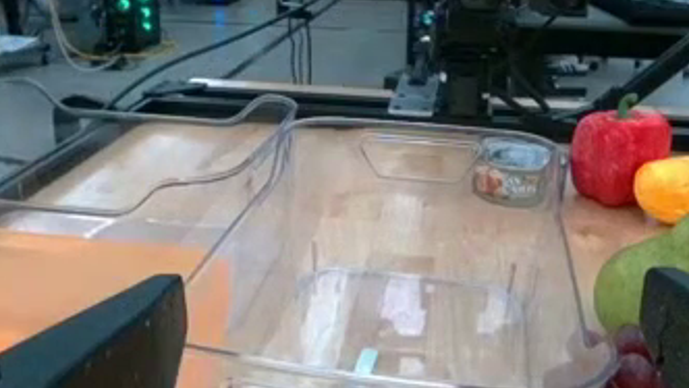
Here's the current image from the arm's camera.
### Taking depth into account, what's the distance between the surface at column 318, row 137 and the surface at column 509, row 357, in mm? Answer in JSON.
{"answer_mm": 387}

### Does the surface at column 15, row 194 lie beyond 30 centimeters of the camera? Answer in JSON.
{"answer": true}

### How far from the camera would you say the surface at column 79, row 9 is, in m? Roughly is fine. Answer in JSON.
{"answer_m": 4.18}

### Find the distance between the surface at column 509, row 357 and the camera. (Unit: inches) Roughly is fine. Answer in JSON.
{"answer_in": 15}

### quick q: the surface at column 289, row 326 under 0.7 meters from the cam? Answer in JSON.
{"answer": true}

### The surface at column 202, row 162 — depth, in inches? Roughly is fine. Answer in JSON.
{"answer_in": 25}

